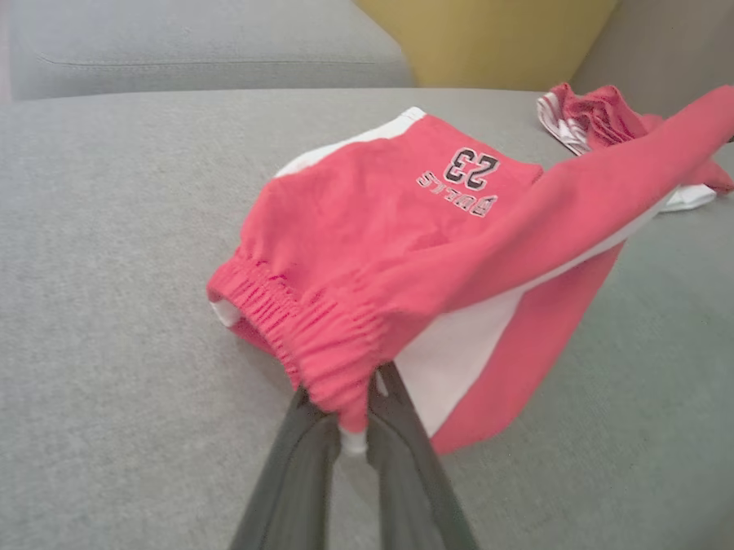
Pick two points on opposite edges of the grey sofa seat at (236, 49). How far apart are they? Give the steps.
Physical size ≈ 53.1 cm
Edges: (11, 49), (399, 49)
Size in pixels = 399 - 11 = 388 px
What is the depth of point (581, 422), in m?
0.227
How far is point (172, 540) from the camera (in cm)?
15.3
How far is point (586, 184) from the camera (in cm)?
13.6
